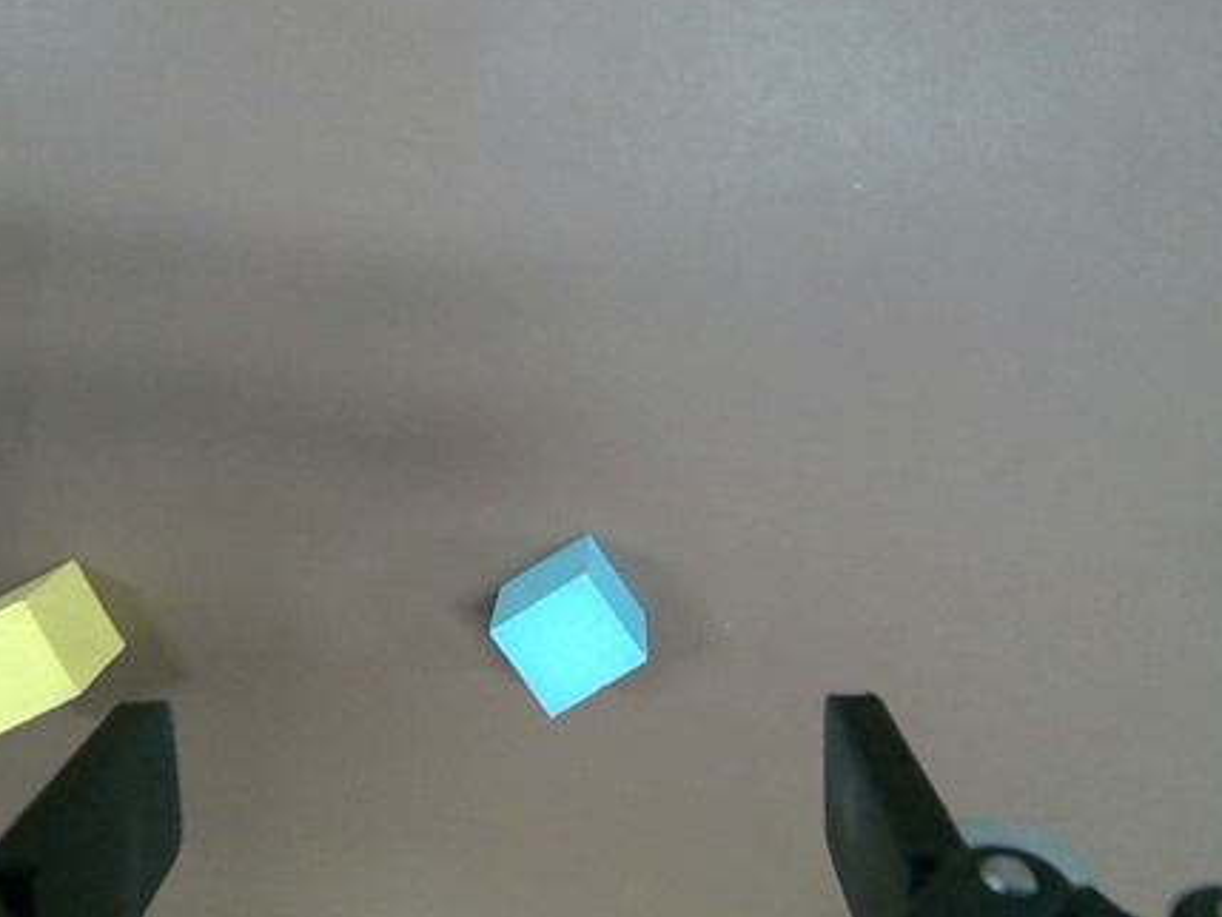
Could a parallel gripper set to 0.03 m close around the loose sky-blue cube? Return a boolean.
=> false
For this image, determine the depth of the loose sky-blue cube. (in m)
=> 0.57 m
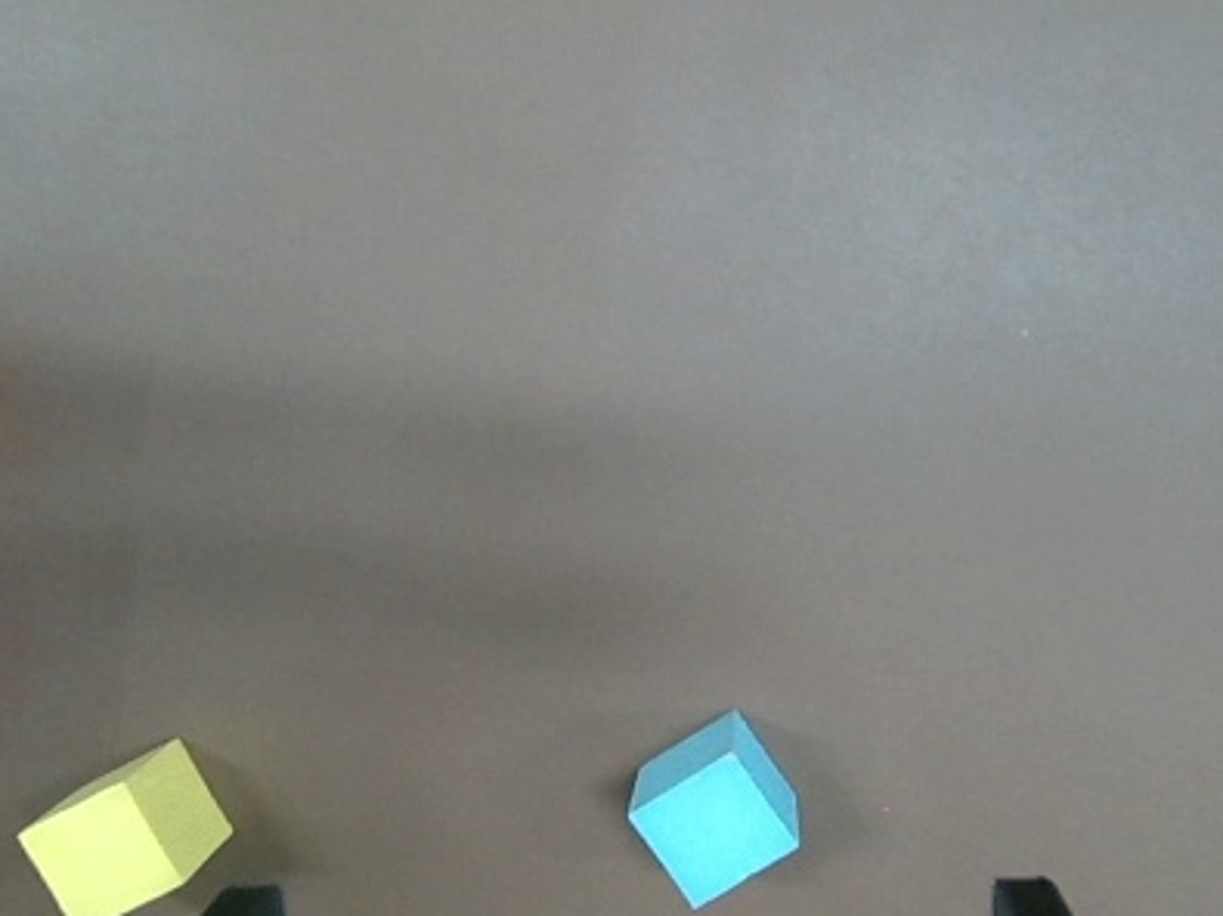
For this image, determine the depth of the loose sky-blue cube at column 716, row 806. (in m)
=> 0.57 m
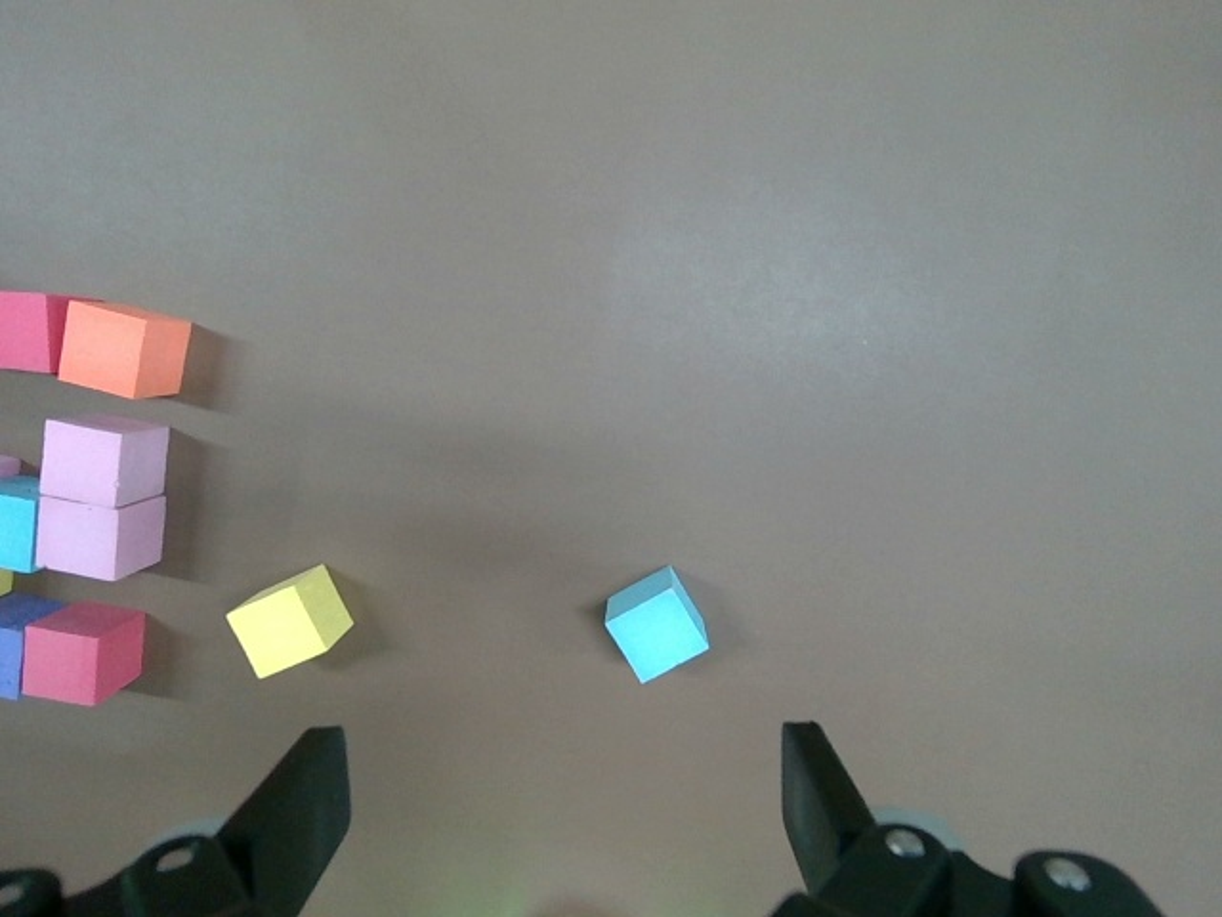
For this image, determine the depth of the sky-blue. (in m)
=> 0.58 m
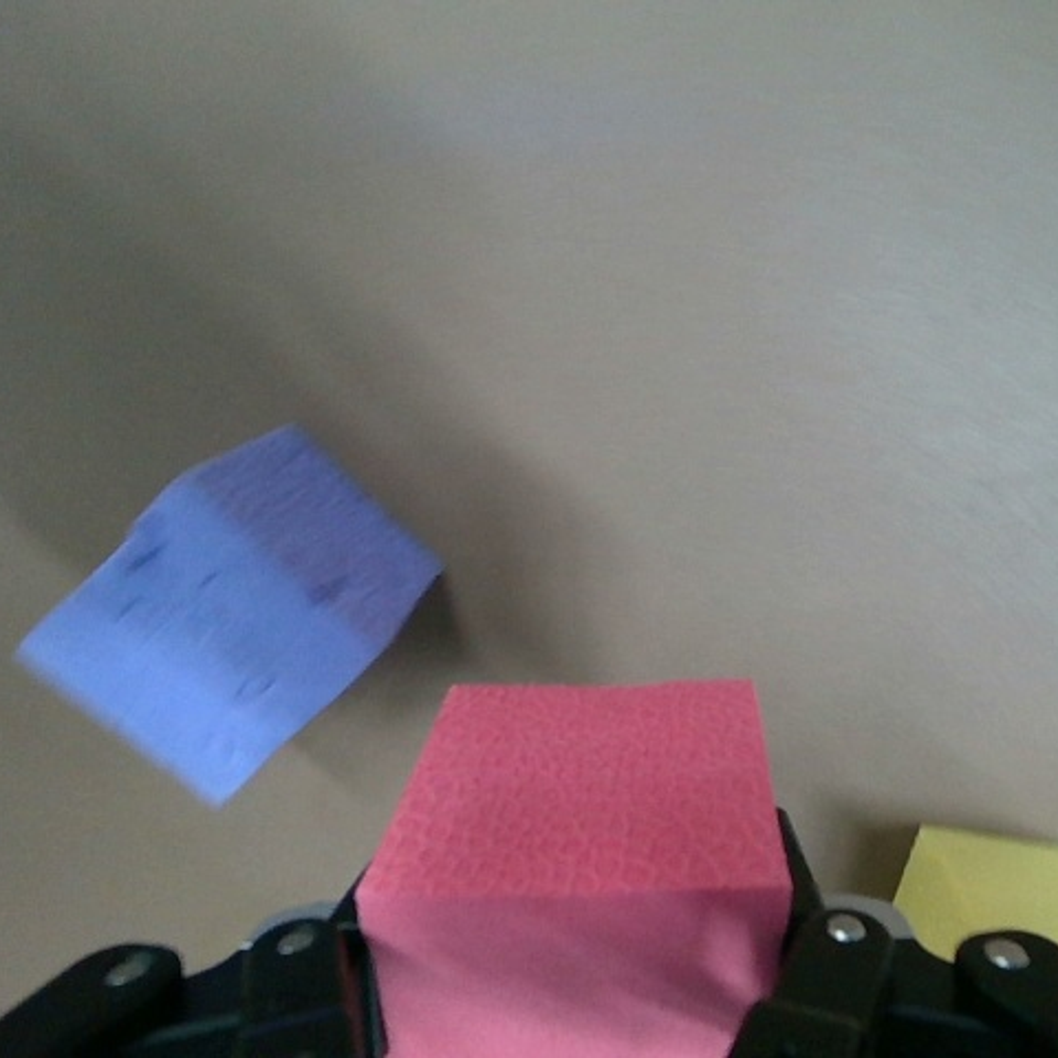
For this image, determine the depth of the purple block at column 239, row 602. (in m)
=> 0.19 m
